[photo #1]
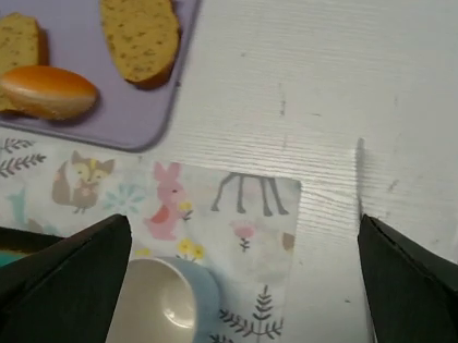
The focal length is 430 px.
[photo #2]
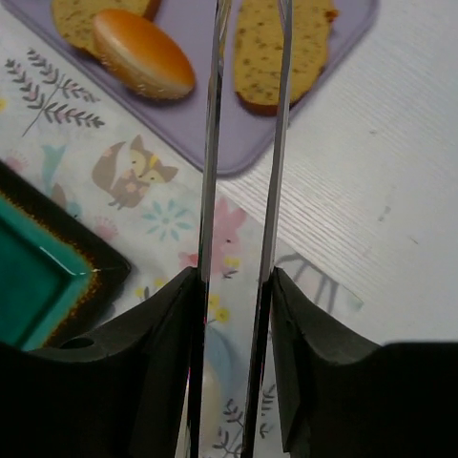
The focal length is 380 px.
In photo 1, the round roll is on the left.
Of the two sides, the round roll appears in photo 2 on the left.
